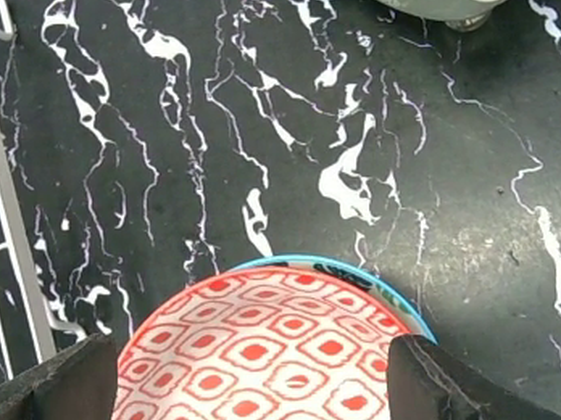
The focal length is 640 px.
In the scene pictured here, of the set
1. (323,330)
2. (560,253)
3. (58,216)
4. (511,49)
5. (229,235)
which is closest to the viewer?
(323,330)

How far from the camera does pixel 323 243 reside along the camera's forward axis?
34.1 cm

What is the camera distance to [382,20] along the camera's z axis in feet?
1.143

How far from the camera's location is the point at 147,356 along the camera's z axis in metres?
0.218

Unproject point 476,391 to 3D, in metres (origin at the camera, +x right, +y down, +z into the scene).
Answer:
(0.032, 0.030, 0.102)

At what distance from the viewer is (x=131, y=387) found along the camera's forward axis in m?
0.216

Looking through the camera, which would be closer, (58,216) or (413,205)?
(413,205)

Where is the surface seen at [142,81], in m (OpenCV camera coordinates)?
(-0.082, -0.076, 0.386)

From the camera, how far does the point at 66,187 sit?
0.391 meters

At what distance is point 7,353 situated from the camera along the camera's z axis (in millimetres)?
389

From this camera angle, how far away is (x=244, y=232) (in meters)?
0.355

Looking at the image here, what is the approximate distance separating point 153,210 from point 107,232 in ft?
0.109

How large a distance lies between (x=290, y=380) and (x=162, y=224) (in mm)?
156

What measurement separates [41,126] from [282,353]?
9.59 inches

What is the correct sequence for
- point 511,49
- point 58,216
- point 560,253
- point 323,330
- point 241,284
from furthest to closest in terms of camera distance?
1. point 58,216
2. point 511,49
3. point 560,253
4. point 323,330
5. point 241,284

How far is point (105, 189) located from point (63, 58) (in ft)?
0.292

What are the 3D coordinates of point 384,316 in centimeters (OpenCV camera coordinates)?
(3.4, 3.5, 20.8)

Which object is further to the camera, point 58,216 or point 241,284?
point 58,216

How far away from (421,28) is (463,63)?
0.030 m

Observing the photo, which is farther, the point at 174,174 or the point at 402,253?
the point at 174,174

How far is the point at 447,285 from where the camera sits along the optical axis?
0.319 m

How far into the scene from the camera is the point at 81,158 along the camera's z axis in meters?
0.391

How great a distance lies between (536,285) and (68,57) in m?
0.304
